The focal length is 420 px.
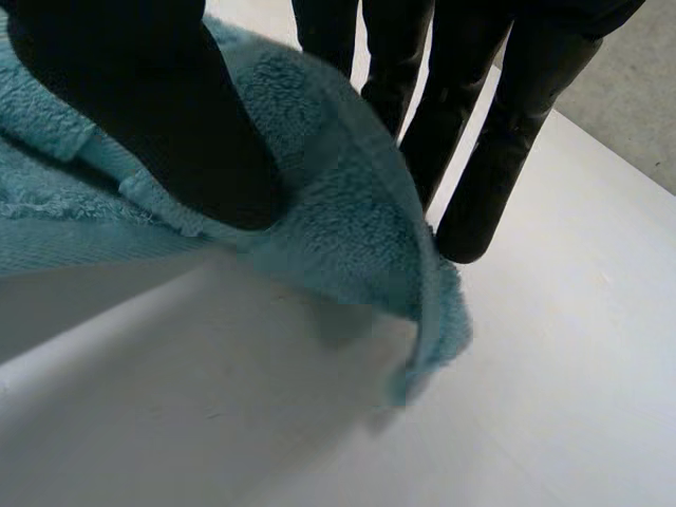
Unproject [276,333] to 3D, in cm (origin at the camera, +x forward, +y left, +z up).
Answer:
(14.0, 2.0, -2.8)

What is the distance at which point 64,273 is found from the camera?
0.126m

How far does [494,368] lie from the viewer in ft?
0.570

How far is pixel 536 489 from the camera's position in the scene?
0.147 meters

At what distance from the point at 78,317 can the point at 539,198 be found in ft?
0.990

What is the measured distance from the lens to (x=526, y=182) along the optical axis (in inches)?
12.60

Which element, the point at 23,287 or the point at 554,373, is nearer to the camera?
the point at 23,287

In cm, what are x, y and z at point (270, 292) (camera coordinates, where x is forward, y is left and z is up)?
(14.7, 2.2, -1.5)

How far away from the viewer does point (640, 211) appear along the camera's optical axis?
0.397 meters

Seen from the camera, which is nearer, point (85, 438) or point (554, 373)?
point (85, 438)

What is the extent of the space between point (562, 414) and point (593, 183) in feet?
0.968

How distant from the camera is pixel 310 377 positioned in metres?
0.137

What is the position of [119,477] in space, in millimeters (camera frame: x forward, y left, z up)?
(106, 55, -58)

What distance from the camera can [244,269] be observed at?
14.8cm

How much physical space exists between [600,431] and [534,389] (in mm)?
34

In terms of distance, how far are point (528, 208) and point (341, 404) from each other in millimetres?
216

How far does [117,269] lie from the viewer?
0.434ft

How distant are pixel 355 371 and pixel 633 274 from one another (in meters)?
0.255

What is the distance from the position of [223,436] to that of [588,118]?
2.019 feet

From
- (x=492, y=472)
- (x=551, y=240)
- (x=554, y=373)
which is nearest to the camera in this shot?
(x=492, y=472)

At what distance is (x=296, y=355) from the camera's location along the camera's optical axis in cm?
13.9

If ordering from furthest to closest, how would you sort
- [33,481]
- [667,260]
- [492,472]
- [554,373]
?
[667,260], [554,373], [492,472], [33,481]

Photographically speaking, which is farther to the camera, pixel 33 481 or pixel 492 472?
pixel 492 472
